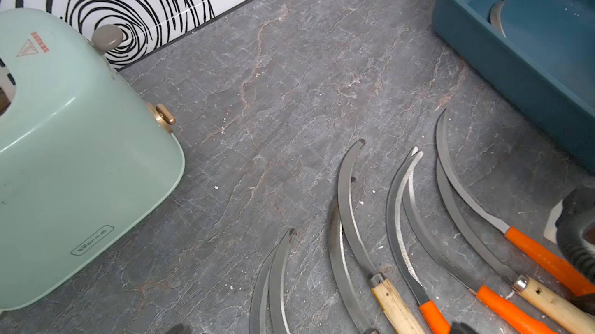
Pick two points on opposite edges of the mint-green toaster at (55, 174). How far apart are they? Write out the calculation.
True size ~ 23.3 cm
Endpoints: (55, 17), (55, 287)
Apparent size = 287 - 17 = 270 px
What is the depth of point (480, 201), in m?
0.330
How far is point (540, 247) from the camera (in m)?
0.298
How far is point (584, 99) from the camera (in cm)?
37.7
